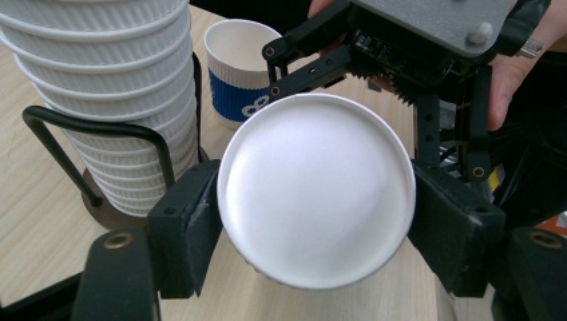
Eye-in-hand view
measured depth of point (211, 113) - 33cm.
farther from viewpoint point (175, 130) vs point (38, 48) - Point (175, 130).
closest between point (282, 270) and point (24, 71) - Point (282, 270).
